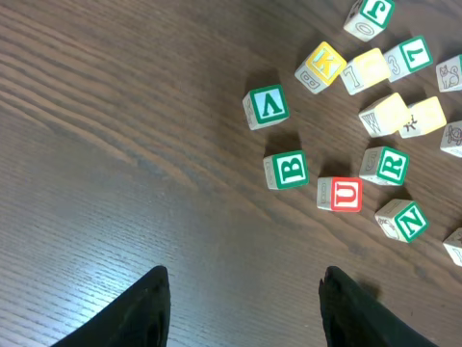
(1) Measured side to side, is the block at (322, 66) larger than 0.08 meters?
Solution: No.
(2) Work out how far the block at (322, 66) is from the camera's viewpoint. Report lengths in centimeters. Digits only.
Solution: 27.9
